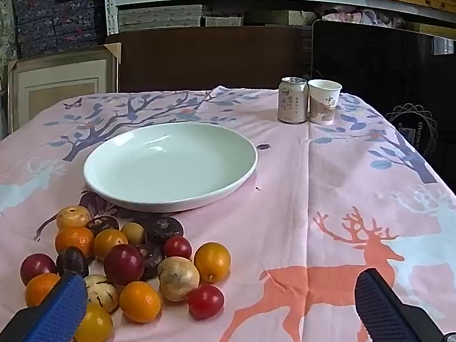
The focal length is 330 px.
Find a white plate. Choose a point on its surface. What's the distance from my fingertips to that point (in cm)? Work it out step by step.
Where the fingertips would meet: pixel (226, 271), depth ~ 12.9 cm
White plate: pixel (165, 168), depth ~ 51.1 cm
Ahead = object depth - fingertip depth = 51.1 - 12.9 = 38.2 cm
Right of the fingertips ~ -9.0 cm
Down from the fingertips ~ -5.4 cm
Total distance = sqrt(ahead**2 + right**2 + down**2) = sqrt(38.2**2 + (-9.0)**2 + (-5.4)**2) = 39.6 cm
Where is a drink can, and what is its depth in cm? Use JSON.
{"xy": [294, 87], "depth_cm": 65.8}
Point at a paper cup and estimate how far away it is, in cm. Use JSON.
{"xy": [324, 92], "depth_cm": 64.1}
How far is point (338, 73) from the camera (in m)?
1.293
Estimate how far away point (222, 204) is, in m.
0.435
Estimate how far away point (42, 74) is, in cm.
141.5
